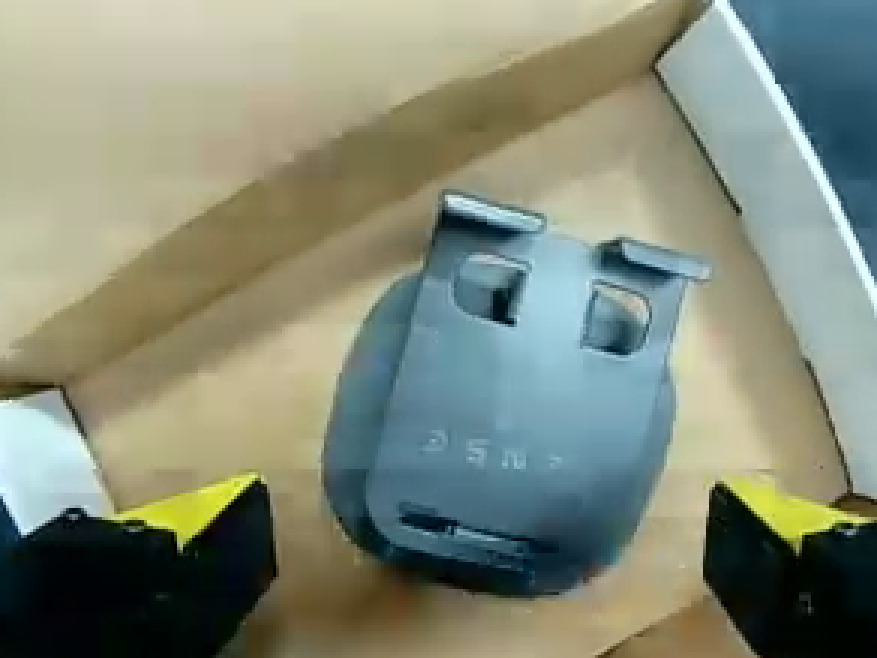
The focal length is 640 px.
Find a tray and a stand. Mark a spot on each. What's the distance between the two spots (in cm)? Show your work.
Tray: pixel (773, 229), depth ≈ 14.4 cm
Stand: pixel (497, 416), depth ≈ 12.9 cm
Difference across the image ≈ 7.8 cm
Depth difference = 14.4 − 12.9 = 1.5 cm
Straight-line distance = √(difference across the image² + depth difference²) = √(7.8² + 1.5²) = 7.9 cm
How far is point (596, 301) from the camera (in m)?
0.143
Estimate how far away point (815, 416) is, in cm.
15.6
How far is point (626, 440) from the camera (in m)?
0.132
